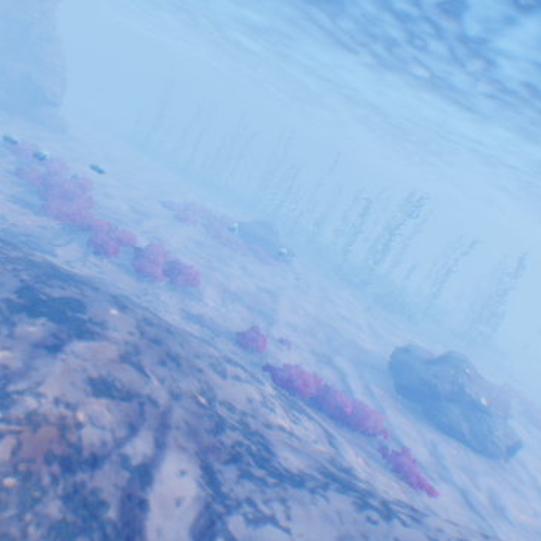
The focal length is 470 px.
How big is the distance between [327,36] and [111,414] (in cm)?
2510

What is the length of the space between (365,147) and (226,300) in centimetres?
5352

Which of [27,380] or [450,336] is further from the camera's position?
[450,336]

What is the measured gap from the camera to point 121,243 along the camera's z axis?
16.9 m

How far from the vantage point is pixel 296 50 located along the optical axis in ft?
105

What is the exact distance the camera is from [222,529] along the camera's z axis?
5.19 m

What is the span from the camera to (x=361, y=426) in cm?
1340

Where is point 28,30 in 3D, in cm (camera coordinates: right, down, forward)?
(-1659, -1648, 2977)

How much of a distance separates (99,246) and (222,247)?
405 inches

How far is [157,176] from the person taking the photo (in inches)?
1399

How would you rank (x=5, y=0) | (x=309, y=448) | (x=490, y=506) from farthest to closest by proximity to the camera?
(x=5, y=0)
(x=490, y=506)
(x=309, y=448)

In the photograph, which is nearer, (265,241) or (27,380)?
(27,380)

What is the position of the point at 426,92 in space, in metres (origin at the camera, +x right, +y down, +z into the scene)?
(8.79, -10.25, 26.72)

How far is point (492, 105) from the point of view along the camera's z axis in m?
23.6

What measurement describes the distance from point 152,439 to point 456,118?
29.0 m

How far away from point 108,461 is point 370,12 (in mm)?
20208

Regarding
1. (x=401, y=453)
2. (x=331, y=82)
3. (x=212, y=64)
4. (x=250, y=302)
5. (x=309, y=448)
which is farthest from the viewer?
(x=212, y=64)

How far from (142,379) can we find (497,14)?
15.5 metres

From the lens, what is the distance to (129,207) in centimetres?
2264

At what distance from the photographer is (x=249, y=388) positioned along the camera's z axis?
29.3 ft

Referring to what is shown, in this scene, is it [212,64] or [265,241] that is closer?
[265,241]

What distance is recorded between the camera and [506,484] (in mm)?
15655

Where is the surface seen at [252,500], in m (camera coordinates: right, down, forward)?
(-0.24, 2.58, 5.68)
